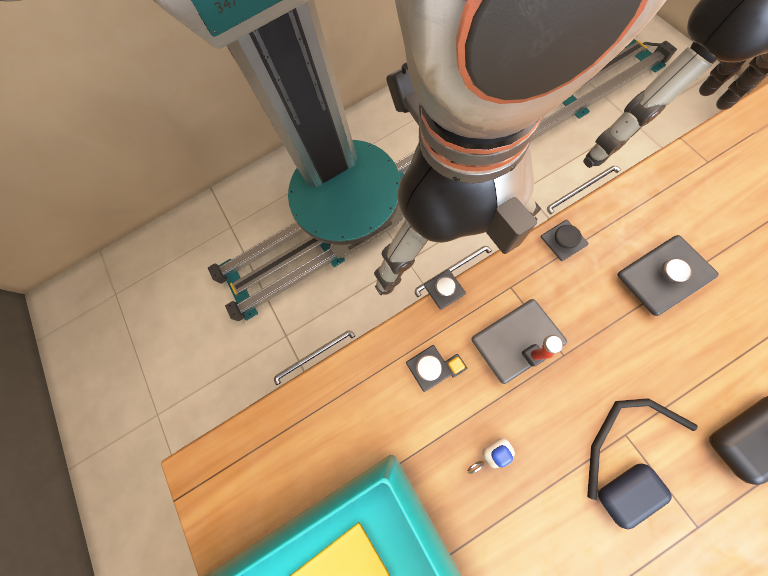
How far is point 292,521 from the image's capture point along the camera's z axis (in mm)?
476

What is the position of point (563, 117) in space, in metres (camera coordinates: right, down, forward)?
(0.804, -0.764, 1.432)

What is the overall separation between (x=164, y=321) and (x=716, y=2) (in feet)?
5.631

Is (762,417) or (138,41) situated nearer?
(762,417)

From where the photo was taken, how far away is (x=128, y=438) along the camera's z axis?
1.283 meters

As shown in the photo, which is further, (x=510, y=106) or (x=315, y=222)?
(x=315, y=222)

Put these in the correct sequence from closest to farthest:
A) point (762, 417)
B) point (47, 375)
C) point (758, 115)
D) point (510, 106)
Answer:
point (510, 106) < point (762, 417) < point (758, 115) < point (47, 375)

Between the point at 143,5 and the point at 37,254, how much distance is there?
114.4cm

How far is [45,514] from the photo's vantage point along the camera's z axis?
1.133 meters

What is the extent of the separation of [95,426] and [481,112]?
1818 millimetres

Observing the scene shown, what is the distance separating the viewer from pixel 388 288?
11.97 inches

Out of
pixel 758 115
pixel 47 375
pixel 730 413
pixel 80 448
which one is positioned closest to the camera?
pixel 730 413

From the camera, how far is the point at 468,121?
0.401 feet

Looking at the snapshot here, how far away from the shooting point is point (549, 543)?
46.4 centimetres

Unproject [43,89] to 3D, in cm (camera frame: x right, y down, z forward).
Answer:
(-102.4, -59.7, 96.2)

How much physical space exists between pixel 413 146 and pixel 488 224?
146.1cm

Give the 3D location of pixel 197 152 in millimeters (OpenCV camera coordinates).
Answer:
(-809, -588, 1387)

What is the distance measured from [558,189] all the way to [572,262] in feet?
3.253

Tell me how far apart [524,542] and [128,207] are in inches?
71.25

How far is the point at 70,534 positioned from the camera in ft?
3.824

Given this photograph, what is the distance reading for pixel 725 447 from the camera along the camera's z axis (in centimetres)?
44.9

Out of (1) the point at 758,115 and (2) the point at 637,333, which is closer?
(2) the point at 637,333

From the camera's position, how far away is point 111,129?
3.750 ft
